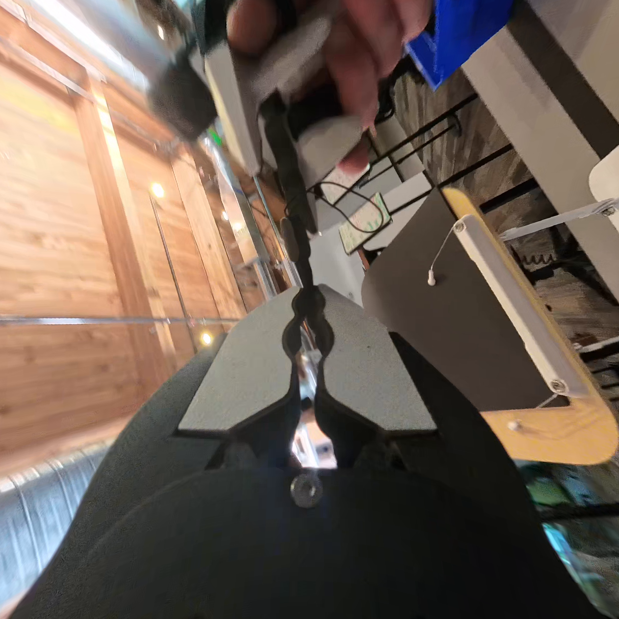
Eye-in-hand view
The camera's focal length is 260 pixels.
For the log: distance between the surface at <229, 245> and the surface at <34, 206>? About 237.2 cm
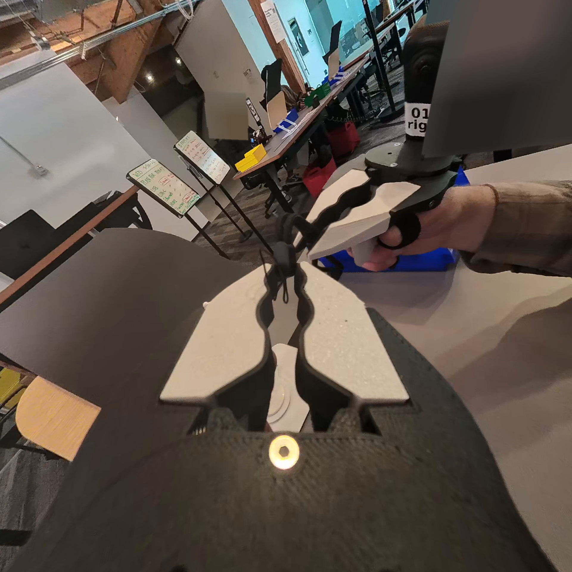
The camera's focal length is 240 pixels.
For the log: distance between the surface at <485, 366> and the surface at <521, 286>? About 14.4 cm
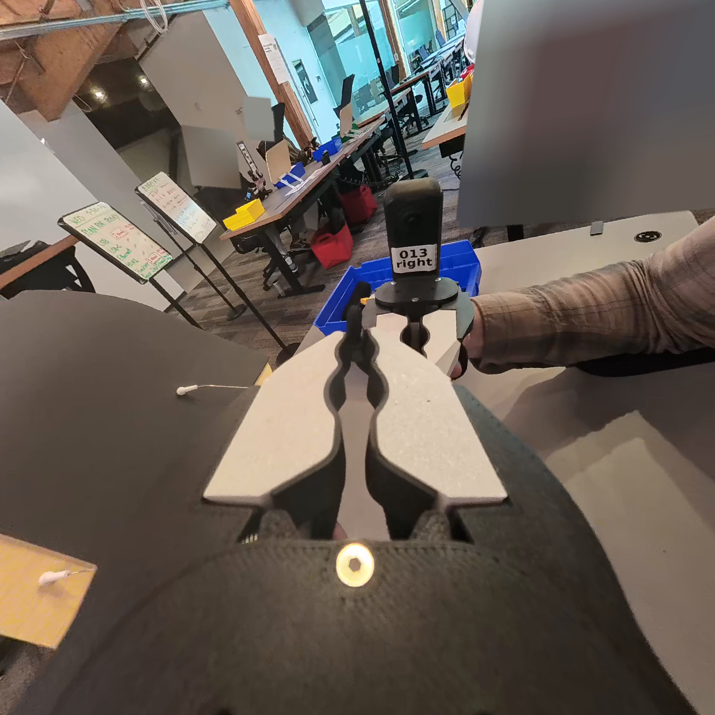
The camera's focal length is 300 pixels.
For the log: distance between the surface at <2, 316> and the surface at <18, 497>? About 31.2 cm
